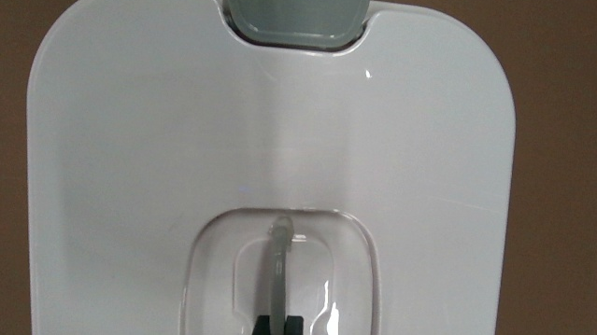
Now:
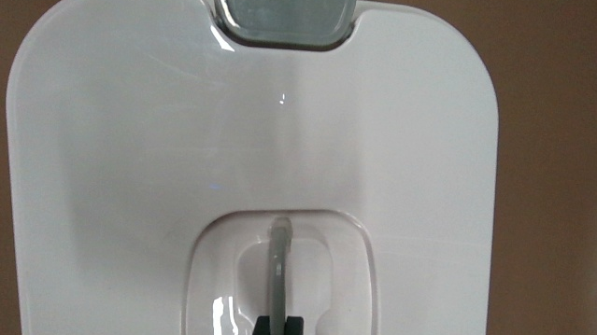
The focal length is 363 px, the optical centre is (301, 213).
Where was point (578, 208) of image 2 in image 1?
out of view
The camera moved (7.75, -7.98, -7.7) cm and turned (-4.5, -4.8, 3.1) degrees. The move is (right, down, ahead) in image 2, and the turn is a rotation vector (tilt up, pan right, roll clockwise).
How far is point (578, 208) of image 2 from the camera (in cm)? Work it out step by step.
Same point in image 1: out of view, so can't triangulate
Depth by eye ≈ 40.6 cm
